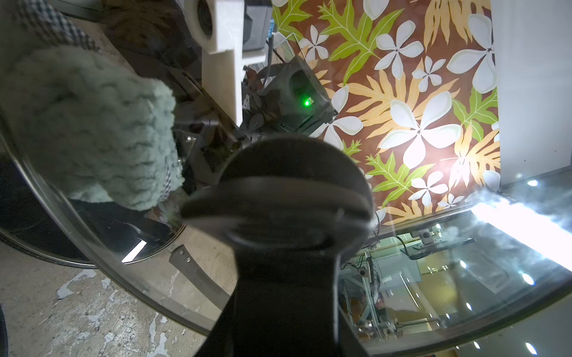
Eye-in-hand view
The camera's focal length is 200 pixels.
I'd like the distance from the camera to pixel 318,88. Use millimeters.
209mm.
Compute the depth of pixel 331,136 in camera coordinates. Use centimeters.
76.7cm.
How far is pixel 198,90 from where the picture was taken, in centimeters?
17.2cm.
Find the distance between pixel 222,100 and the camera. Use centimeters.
16.8cm.
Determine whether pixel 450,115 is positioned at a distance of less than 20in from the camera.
No.
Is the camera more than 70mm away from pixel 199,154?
Yes.
